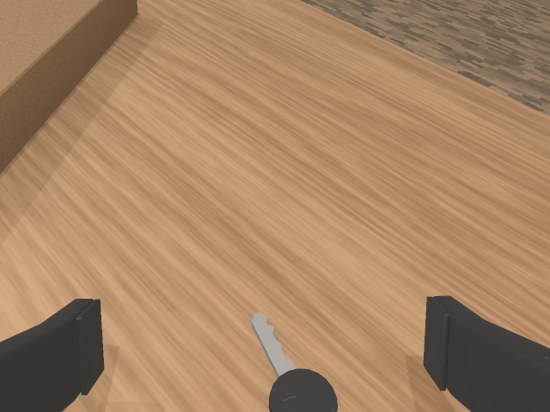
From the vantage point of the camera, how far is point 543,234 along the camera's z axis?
220 millimetres

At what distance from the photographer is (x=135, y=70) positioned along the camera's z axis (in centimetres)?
29.0

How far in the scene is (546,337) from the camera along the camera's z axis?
178 mm

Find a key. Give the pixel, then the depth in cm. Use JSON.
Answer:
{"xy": [291, 379], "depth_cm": 15.2}

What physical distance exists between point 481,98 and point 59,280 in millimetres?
274

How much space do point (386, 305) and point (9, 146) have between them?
179mm

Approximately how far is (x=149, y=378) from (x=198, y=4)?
0.311 m

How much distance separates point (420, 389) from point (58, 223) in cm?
15.3

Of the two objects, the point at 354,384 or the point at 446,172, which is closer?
the point at 354,384

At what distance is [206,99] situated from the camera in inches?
10.82

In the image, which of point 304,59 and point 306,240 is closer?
point 306,240

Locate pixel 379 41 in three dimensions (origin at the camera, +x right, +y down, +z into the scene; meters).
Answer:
(0.080, -0.126, 0.359)

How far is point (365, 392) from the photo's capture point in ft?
0.508

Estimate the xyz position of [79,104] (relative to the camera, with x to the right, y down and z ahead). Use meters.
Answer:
(-0.107, -0.056, 0.258)

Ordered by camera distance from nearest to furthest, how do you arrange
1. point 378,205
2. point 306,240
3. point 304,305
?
point 304,305, point 306,240, point 378,205

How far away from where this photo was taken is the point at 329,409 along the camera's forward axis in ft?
0.481

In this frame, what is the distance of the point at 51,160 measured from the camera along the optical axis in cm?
22.2

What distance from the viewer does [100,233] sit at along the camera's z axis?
0.193 metres
